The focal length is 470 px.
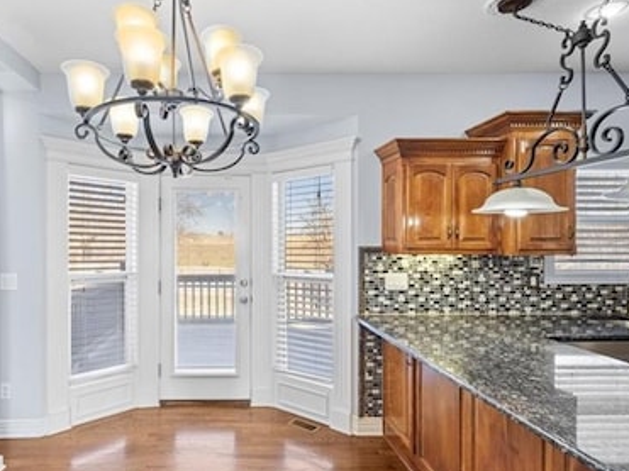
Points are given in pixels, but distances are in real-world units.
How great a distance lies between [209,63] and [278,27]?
1298 millimetres

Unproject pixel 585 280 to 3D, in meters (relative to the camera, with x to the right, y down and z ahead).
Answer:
(2.00, 0.34, 3.96)

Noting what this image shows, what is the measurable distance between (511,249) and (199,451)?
2.54 meters

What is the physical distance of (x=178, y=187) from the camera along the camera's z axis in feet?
12.9

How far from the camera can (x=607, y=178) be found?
405 cm

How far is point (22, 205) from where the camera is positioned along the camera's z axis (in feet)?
10.2

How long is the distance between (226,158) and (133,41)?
2566 millimetres

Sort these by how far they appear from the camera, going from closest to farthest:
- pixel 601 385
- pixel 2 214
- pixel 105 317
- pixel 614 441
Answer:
1. pixel 614 441
2. pixel 601 385
3. pixel 2 214
4. pixel 105 317

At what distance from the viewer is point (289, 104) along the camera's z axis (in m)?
3.57

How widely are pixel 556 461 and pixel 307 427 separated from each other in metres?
2.24

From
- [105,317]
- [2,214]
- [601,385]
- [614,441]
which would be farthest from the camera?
[105,317]

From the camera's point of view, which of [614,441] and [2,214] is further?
[2,214]

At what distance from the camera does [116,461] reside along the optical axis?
2.89 meters

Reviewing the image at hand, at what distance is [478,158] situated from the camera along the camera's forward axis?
11.5 ft

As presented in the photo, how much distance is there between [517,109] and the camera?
3877 mm

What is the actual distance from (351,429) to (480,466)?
1.56 metres

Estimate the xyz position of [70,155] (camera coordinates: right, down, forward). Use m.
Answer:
(-1.89, -0.62, 3.33)

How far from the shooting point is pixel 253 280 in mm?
4023

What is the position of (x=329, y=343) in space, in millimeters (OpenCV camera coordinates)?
(90, 850, 3776)

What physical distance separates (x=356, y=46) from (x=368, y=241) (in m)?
1.40

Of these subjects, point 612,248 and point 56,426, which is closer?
point 56,426

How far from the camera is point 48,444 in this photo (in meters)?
3.05
